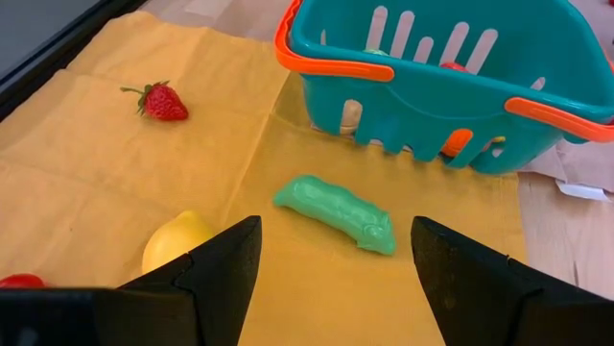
Only counting the approach direction, the green pod is forward of the fingertip plane by 94 mm.
